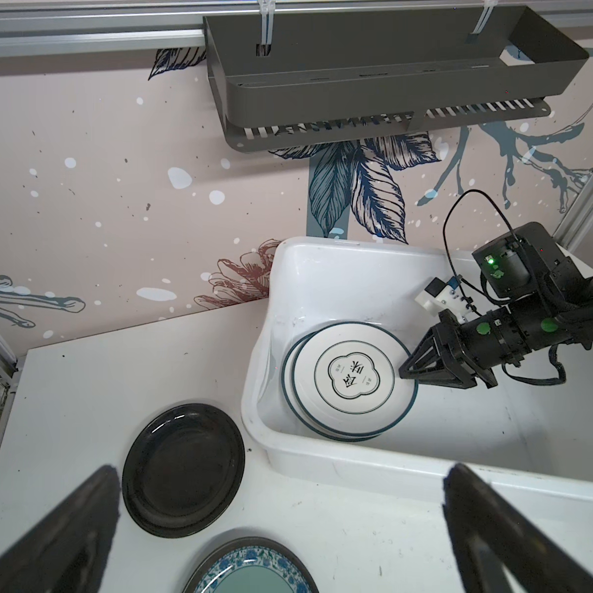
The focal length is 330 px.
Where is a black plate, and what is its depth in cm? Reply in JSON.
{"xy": [184, 470], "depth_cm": 42.6}
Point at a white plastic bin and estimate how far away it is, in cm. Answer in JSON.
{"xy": [420, 469], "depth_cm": 29.3}
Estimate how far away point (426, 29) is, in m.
0.402
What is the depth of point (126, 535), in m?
0.383
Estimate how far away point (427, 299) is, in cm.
48.5
